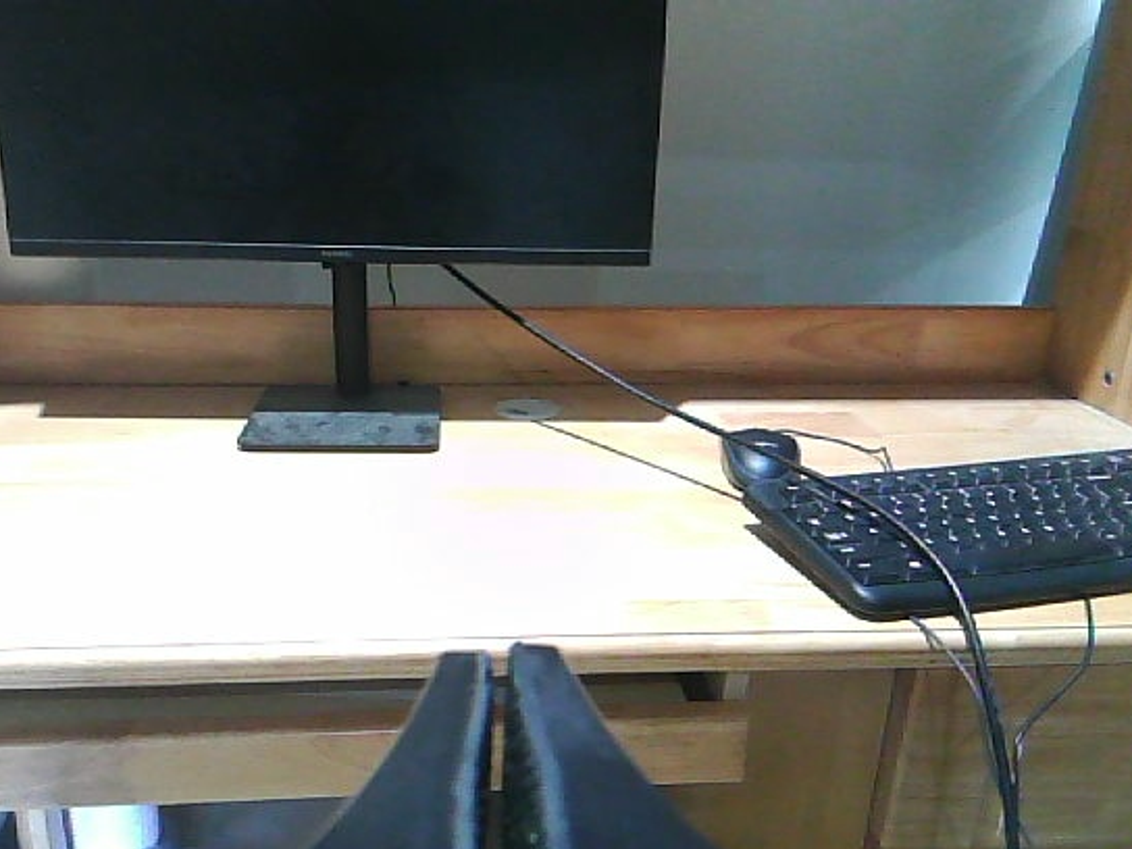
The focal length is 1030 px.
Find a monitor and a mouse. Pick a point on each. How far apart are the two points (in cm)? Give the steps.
Monitor: at (331, 123), depth ~ 84.5 cm
Mouse: at (760, 456), depth ~ 83.9 cm
Difference in the image plane ~ 44.2 cm
Depth difference = 84.5 - 83.9 = 0.6 cm
Straight-line distance = sqrt(difference in the image plane**2 + depth difference**2) = sqrt(44.2**2 + 0.6**2) = 44.2 cm
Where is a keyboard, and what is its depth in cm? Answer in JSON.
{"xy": [997, 521], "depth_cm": 72.3}
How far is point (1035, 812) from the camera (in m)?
0.731
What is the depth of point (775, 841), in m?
0.755
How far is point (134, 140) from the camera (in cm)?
83.7
